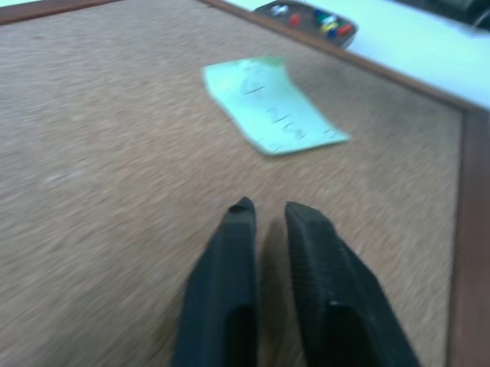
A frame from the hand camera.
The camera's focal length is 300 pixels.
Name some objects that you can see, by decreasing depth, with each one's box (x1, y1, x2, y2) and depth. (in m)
colorful push pin: [321, 15, 338, 24]; 0.288 m
colorful push pin: [338, 24, 352, 36]; 0.281 m
colorful push pin: [289, 14, 301, 27]; 0.272 m
colorful push pin: [327, 28, 337, 38]; 0.267 m
green sticky note: [203, 57, 350, 154]; 0.161 m

